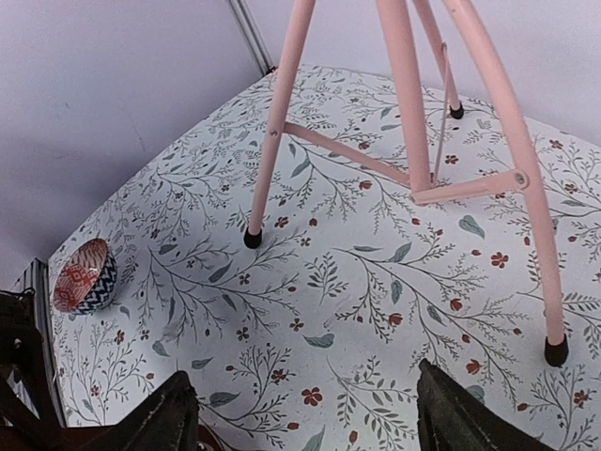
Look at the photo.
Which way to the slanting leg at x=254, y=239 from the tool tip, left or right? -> Left
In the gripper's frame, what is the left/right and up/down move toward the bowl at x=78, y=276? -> Left by 33.3cm, then down by 15.2cm
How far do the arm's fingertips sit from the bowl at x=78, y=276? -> 45.0cm
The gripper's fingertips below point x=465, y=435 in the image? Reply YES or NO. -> NO
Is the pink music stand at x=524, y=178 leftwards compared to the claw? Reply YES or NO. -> NO
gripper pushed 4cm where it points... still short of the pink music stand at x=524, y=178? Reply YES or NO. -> YES
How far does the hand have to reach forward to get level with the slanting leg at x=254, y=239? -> 24.0cm
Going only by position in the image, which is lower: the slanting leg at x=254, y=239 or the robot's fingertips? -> The robot's fingertips
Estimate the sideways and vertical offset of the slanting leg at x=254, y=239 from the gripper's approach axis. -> Left by 5.1cm, then down by 7.3cm
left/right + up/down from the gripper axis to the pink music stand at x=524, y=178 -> Right by 11.2cm, then up by 5.0cm
